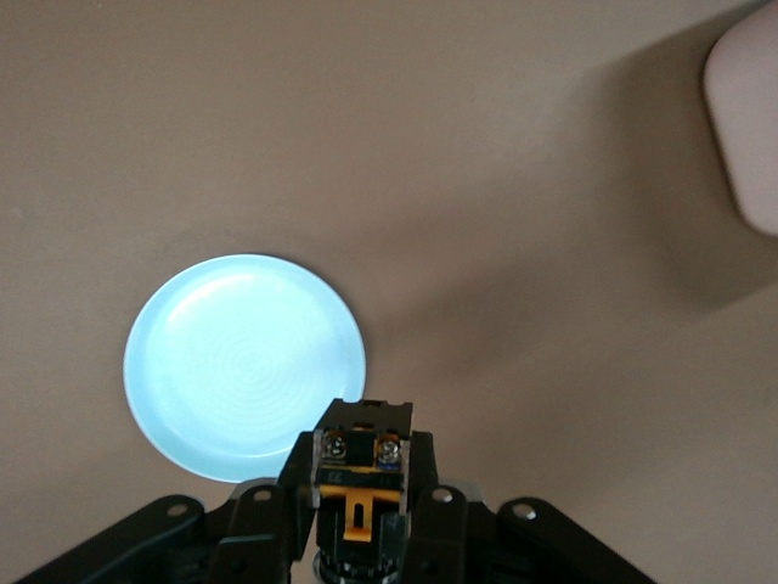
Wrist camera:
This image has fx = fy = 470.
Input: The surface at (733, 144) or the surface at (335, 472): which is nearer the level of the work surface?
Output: The surface at (733, 144) is lower.
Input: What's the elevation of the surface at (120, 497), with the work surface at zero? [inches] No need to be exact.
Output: Its height is 0 inches.
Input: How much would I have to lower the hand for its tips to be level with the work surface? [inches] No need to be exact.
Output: The tips are 9 inches up.
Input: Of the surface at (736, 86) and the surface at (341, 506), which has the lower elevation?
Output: The surface at (736, 86) is lower.
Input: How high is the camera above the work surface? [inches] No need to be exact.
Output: It's 16 inches up.
